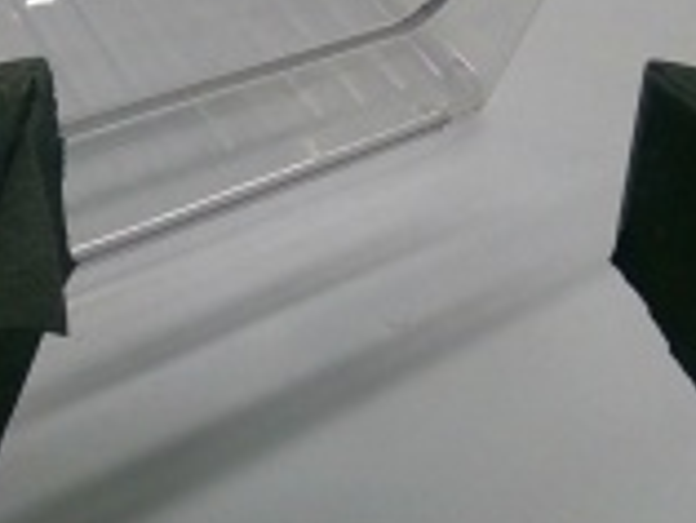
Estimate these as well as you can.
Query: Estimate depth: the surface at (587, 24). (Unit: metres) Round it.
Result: 0.23 metres
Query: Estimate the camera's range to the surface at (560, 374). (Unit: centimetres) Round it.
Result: 17 centimetres
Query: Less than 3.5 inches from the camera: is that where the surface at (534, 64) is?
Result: No
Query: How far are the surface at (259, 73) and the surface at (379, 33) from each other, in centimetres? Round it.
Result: 3 centimetres
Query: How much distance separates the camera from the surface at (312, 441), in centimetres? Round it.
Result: 16 centimetres
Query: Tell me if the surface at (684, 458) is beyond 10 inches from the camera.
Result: No
